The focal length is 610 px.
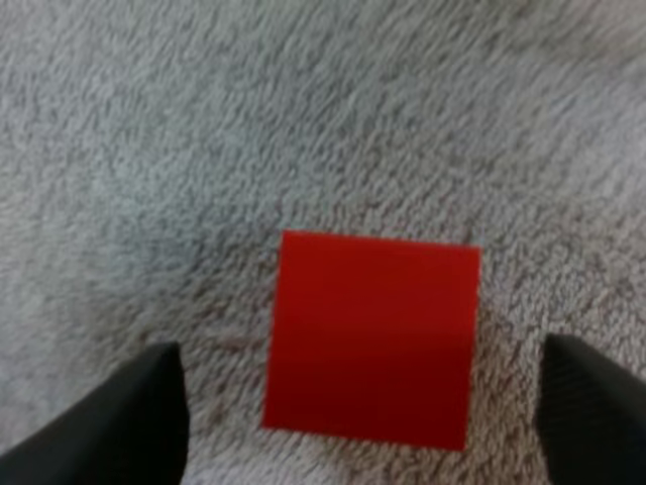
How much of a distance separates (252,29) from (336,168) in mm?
43

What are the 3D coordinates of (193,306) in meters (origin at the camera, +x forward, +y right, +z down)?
(0.161, -0.036, 0.014)

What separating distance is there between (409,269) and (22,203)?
0.109 metres

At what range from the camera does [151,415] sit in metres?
0.093

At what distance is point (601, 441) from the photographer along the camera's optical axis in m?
0.095

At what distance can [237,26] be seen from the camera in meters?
0.165

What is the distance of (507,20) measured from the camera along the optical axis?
0.159m

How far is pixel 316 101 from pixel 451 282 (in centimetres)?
6.7

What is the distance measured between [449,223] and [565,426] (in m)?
0.063

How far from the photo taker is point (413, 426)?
12.0 cm

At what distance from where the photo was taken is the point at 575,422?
10.3 cm

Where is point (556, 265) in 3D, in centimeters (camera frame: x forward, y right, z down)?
(15.4, 5.6, 0.3)

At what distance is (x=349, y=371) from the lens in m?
0.121

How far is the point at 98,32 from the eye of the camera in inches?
6.58

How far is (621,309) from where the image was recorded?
15.3 centimetres

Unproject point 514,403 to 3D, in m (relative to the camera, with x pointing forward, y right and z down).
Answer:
(0.153, 0.046, 0.038)

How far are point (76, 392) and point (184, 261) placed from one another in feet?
0.146
